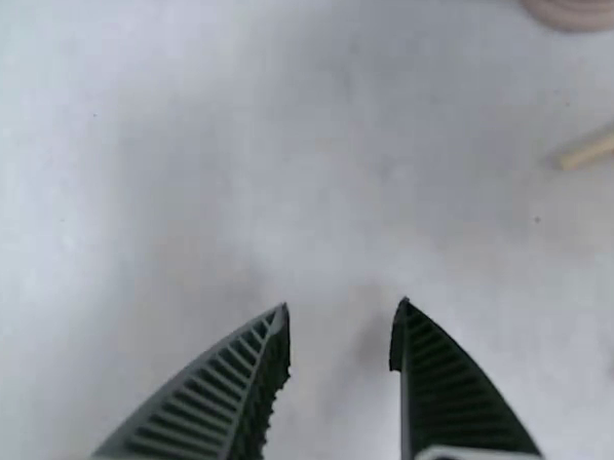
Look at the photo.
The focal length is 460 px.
**Question:** Report the depth value at the surface at column 302, row 265. Answer in centimetres. Tell me briefly.
**Answer:** About 15.7 centimeters.

**Question:** Of the surface at column 442, row 421 and the surface at column 21, row 453, is the latter farther from the camera?
**Answer:** yes

**Question:** checking depth order, the surface at column 40, row 161 or the surface at column 255, row 241 nearer the camera? Answer in a sentence.
**Answer:** Pretty sure it's the surface at column 255, row 241.

**Question:** What depth would a depth sensor at the camera report for the surface at column 243, row 32 (centimetres)? Answer in a sentence.
**Answer:** The surface at column 243, row 32 sits about 17.2 centimeters away.

**Question:** Is the separation between the surface at column 189, row 191 and the camera under 10 centimeters?
**Answer:** no

**Question:** How far from the surface at column 243, row 32 is the surface at column 302, row 265 (centimetres)? Tell me briefly.
**Answer:** Around 8.8 centimeters.

